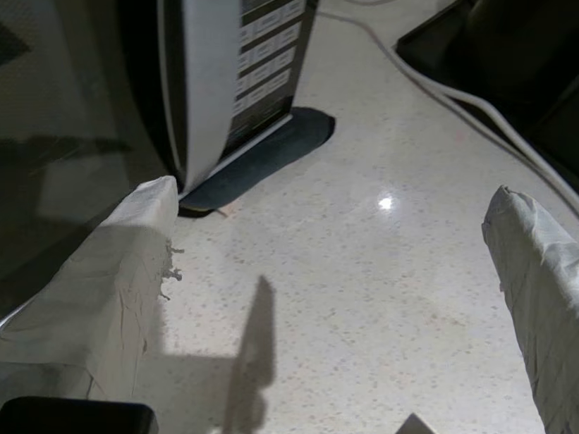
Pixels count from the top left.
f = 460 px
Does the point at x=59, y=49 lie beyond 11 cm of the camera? Yes
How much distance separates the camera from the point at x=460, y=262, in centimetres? Around 38.5 cm.
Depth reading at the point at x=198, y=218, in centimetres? 36.0 cm from the camera.
